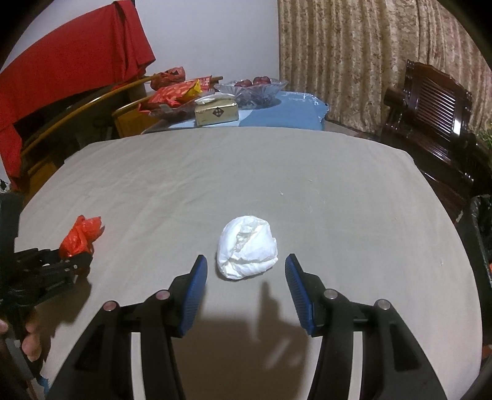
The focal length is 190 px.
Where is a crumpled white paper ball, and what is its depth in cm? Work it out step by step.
Pixel: (247, 248)
Edge pixels: (216, 254), (275, 238)
Apparent size = √((275 - 216)² + (254 - 238)²) = 61 px
True size ≈ 5.6 cm
Distance = focal length × true size / apparent size = 190 × 5.6 / 61 = 17.4 cm
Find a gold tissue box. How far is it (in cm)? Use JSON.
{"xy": [217, 114], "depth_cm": 46.3}
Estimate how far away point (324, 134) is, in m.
0.390
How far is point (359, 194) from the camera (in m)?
0.243
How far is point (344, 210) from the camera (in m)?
0.224
